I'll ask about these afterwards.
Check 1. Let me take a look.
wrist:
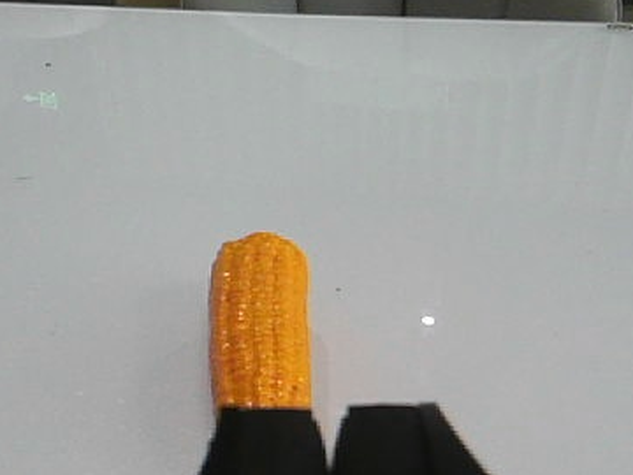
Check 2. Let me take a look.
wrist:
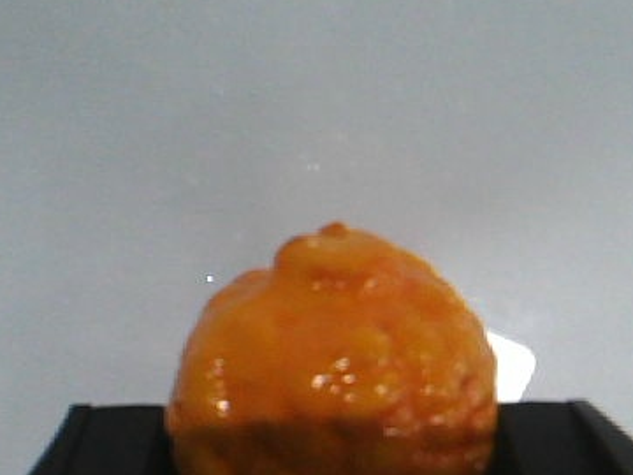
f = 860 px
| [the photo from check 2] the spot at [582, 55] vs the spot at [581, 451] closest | The spot at [581, 451] |
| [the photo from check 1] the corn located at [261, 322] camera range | 35 cm |
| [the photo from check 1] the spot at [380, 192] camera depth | 54 cm |
